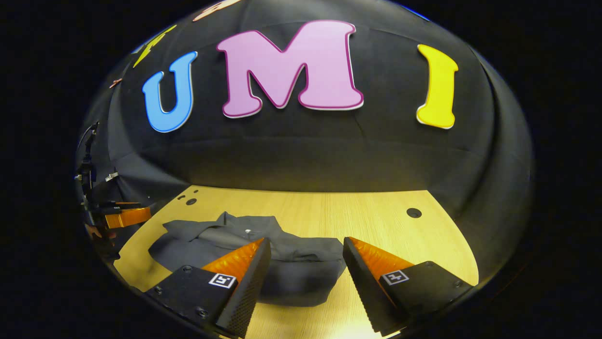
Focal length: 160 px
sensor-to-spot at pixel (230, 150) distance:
0.451 m
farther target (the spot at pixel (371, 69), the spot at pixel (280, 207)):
the spot at pixel (280, 207)
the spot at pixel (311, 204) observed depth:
0.490 m
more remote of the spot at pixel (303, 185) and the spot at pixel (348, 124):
the spot at pixel (303, 185)
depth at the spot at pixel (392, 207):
0.420 m
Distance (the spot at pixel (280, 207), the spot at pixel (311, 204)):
0.101 m
